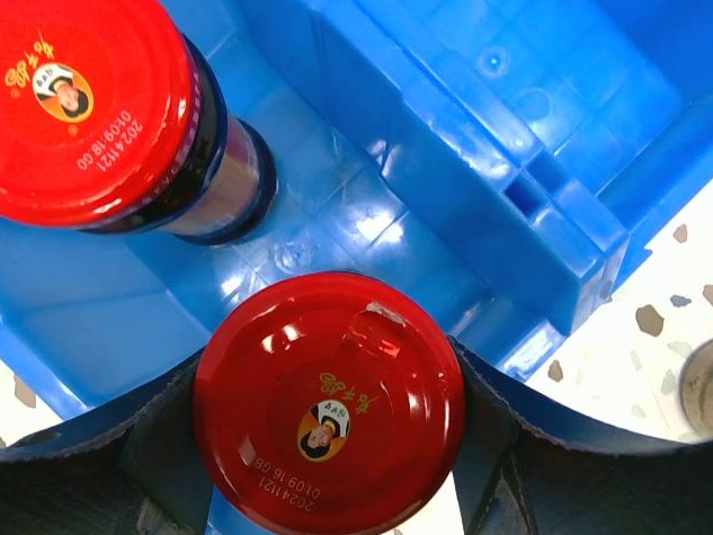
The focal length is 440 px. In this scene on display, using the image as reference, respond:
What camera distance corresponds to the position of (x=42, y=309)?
0.15 m

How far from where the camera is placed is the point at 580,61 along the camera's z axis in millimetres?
238

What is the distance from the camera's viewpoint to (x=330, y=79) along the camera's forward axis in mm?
171

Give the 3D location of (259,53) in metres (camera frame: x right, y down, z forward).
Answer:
(-0.052, -0.115, 0.236)

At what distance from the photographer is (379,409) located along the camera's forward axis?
0.10 meters

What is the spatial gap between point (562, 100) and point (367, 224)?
0.13 metres

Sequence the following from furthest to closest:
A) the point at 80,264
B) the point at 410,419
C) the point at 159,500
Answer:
the point at 80,264, the point at 410,419, the point at 159,500

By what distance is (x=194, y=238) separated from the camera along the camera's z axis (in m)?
0.20

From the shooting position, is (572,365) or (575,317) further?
(572,365)

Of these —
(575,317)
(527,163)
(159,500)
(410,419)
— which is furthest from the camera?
(575,317)

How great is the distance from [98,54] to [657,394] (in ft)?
0.97

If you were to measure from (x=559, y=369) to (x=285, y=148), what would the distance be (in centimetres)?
19.5

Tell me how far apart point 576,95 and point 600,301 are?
130mm

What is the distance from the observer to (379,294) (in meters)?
0.10

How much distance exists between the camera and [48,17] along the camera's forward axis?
10.5 cm

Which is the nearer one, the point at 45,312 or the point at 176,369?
the point at 176,369

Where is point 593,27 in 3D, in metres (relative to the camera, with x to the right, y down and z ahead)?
(0.130, -0.132, 0.238)

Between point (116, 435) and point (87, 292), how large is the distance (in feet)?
0.43

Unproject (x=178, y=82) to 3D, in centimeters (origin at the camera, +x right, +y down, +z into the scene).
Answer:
(-4.3, -4.5, 10.7)

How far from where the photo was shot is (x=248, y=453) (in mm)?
99

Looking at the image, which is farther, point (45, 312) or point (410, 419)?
point (45, 312)

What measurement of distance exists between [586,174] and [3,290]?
0.27 m

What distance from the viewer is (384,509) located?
0.10 meters
